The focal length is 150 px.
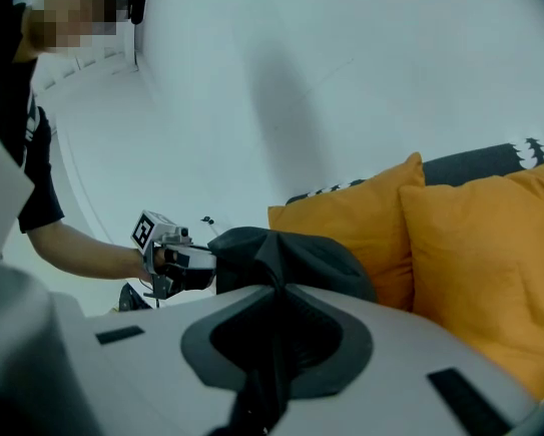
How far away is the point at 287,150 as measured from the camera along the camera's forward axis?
0.528 metres

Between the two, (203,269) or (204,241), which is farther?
(204,241)

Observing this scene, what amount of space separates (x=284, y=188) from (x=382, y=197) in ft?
1.522

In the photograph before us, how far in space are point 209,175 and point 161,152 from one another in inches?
22.04

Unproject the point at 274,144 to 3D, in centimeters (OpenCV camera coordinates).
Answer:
(0.6, -28.4, 54.9)

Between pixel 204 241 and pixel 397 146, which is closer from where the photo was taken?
pixel 397 146

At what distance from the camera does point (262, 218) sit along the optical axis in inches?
37.32

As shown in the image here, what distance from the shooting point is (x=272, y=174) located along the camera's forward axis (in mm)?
661

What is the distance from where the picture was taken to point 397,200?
20.7cm

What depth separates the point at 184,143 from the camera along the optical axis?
1.131m

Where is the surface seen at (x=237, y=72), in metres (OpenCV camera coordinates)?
(-0.138, -0.557, 0.435)

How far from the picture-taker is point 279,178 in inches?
25.53

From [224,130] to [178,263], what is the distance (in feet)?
2.302

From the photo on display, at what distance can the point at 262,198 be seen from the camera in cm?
82.7

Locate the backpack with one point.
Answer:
(295,255)

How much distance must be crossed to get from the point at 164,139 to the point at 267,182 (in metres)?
1.192

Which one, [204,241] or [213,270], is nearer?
[213,270]

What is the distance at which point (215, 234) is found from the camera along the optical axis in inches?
52.46
